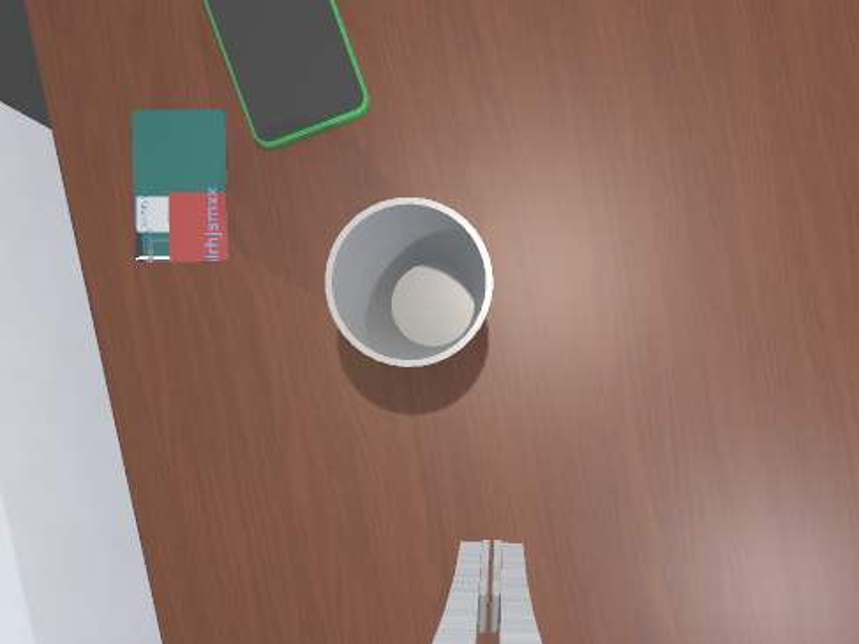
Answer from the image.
Operator: Work out how far left or right the phone is from the claw. [inches]
Robot: 4.7 inches left
Operator: relative position of the card wrt fingertips in gripper coords
[inches]
Robot: 7.3 inches left / 1.7 inches up / 11.6 inches forward
Operator: Please state the horizontal and vertical adjustment that aligns the gripper's axis with point x=582, y=643. [inches]
Robot: 1.9 inches right / 7.7 inches down
Operator: How far ahead, along the approach direction, is the cup from the gripper fingers? [inches]
Robot: 10.5 inches
